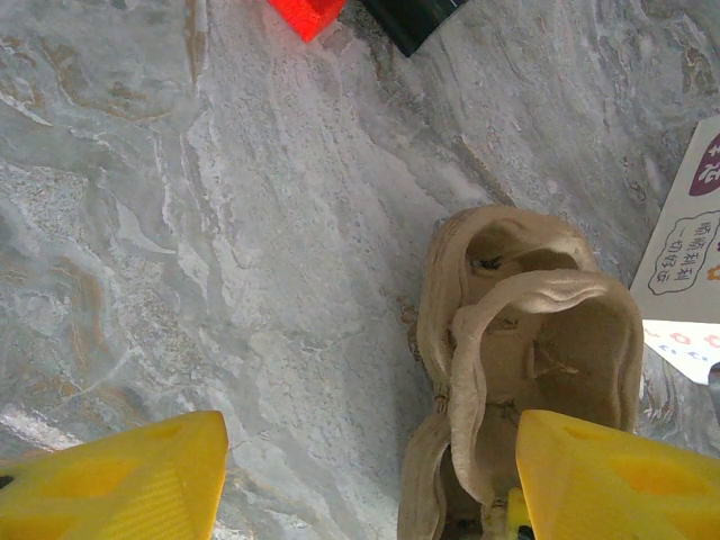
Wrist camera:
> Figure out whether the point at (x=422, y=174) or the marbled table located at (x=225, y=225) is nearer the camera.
The marbled table located at (x=225, y=225) is nearer.
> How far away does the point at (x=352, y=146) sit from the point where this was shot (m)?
It's 0.277 m away.
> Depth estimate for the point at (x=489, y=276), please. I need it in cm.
27.8 cm, roughly.
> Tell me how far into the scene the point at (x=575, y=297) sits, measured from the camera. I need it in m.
About 0.199 m.
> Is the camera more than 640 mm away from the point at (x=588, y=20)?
No.
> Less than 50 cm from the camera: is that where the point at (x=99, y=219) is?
Yes.
